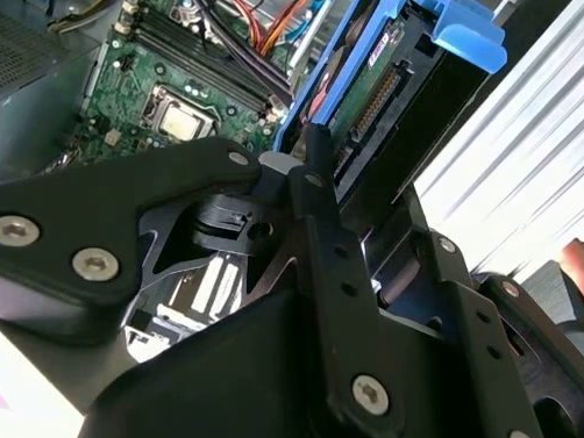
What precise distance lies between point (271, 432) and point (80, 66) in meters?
0.432

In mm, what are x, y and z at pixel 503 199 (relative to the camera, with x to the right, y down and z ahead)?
(227, -21, 480)

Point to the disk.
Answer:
(385, 88)

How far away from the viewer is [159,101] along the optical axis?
445 millimetres

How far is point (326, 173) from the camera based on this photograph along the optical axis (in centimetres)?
12.5

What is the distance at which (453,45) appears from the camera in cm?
10.9

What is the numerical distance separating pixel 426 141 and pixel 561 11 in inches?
6.20

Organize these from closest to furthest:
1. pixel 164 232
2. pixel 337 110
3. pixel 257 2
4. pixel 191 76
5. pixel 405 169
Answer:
pixel 164 232 < pixel 405 169 < pixel 337 110 < pixel 257 2 < pixel 191 76

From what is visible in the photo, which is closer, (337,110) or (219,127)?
(337,110)

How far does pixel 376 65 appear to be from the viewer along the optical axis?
135 mm

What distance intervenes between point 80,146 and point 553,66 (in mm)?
470

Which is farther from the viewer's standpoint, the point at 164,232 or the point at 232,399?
the point at 164,232

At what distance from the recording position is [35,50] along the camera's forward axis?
37.5 centimetres

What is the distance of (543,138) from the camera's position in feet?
1.428

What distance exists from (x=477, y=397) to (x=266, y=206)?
0.205ft

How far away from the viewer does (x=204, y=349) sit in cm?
7.0

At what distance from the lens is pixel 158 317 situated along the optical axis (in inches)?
17.36

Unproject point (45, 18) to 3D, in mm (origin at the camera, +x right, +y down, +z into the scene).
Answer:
(-222, -182, 420)
